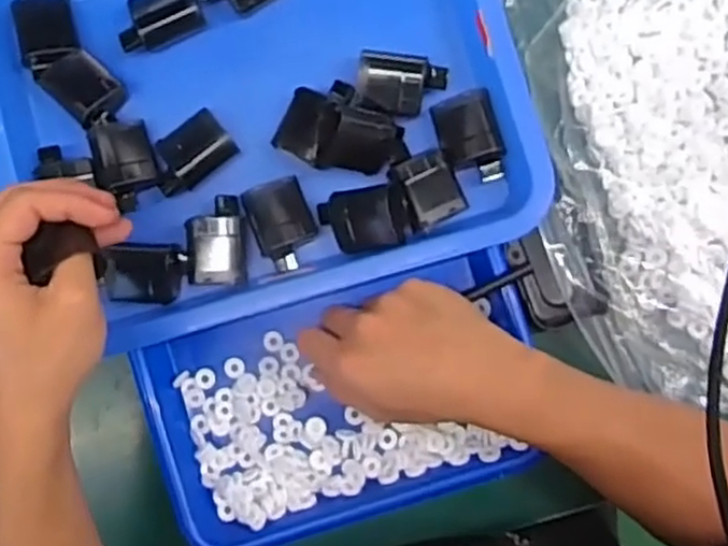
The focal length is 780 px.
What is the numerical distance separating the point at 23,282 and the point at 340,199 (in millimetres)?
192

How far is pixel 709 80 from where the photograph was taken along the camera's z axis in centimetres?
51.6

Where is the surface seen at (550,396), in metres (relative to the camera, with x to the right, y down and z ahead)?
(0.105, 0.069, 0.444)

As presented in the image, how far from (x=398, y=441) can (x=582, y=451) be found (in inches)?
4.80

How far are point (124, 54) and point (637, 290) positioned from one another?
369 mm

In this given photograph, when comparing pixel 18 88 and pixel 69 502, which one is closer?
pixel 69 502

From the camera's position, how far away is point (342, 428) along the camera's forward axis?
51.5cm

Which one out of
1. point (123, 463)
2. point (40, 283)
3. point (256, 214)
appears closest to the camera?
point (40, 283)

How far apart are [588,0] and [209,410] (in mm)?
374

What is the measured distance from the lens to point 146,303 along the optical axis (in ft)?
1.631

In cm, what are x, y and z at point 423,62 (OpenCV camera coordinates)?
(3.6, -12.9, 47.9)

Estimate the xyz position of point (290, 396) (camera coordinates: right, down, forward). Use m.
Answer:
(-0.048, 0.081, 0.516)

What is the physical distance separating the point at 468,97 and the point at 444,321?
14.3 cm

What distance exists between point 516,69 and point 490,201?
0.080 meters

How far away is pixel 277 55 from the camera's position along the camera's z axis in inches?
20.17

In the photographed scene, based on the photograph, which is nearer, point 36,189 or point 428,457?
point 36,189

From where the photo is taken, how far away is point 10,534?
0.389 metres

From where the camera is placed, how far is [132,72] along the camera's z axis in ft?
1.673

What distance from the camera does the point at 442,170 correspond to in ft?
1.561

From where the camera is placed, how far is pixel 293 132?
0.492m

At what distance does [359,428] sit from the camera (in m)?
0.512

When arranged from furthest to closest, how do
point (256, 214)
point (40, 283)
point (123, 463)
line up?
point (123, 463) > point (256, 214) > point (40, 283)
